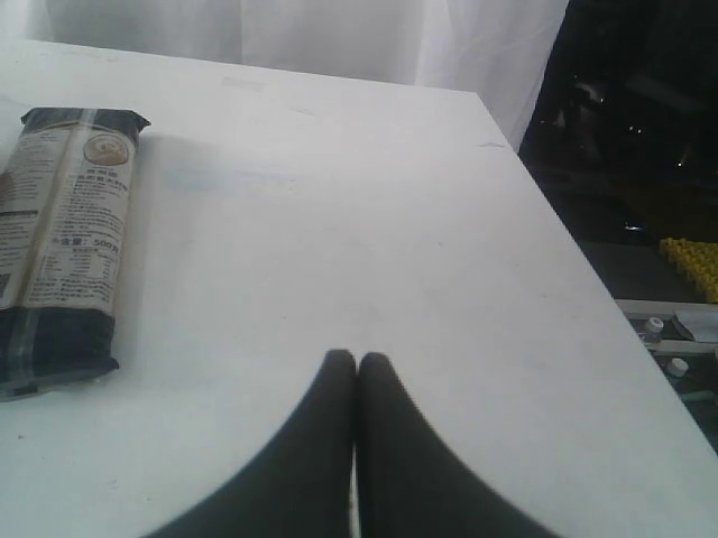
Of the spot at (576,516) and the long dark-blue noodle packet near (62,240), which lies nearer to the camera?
That would be the spot at (576,516).

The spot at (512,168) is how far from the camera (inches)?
It's roughly 22.2in from the lens.

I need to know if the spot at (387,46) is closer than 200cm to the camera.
yes

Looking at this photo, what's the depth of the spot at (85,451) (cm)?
26.2cm, roughly.

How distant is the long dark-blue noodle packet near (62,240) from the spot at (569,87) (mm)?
The distance is about 2787mm.

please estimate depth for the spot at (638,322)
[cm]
That's 127.9cm.

